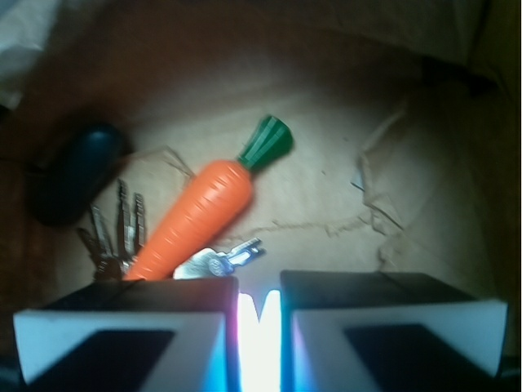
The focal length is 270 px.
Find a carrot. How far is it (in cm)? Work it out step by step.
Location: (220, 192)
Opposite edges: (188, 185), (227, 224)
Size in the image = sqrt((227 - 188)^2 + (224 - 185)^2) = 55 px
Physical size: about 2.8 cm
Depth = focal length * physical size / size in the image = 270 * 2.8 / 55 = 13.7 cm
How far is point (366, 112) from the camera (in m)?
0.152
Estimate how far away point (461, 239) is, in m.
0.136
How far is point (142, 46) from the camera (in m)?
0.130
